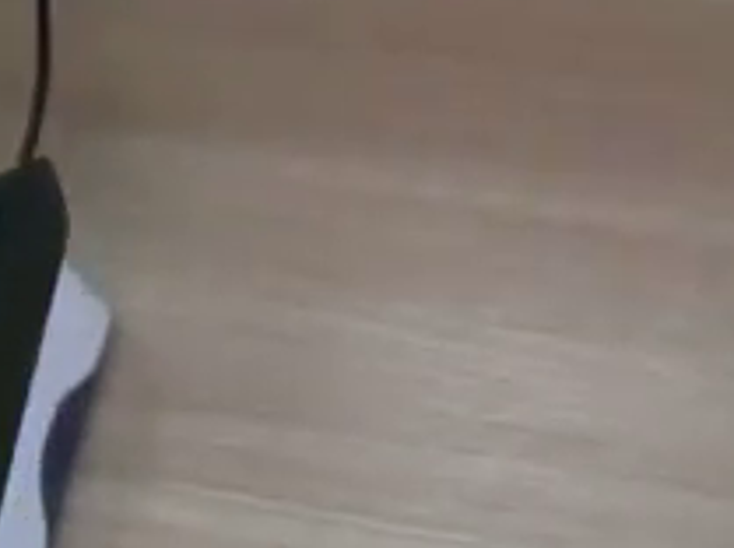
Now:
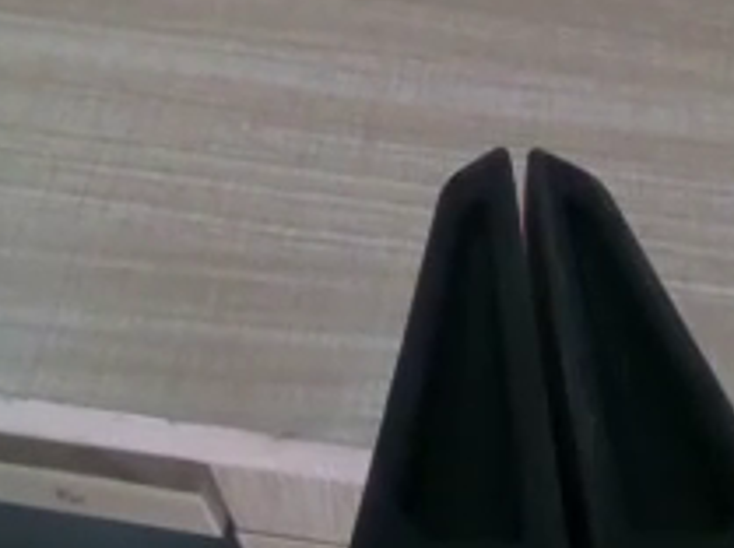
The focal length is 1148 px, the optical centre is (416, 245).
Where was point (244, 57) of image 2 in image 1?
out of view
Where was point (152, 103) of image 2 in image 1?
out of view
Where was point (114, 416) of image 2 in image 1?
out of view
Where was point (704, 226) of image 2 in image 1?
out of view
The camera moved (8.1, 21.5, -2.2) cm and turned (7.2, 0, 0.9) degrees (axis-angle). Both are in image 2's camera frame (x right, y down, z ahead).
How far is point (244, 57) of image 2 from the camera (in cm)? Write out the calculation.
In image 1: out of view, so can't triangulate
Depth by eye ≈ 39.3 cm
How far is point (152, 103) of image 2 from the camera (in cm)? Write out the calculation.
In image 1: out of view, so can't triangulate
Depth by eye ≈ 38.3 cm
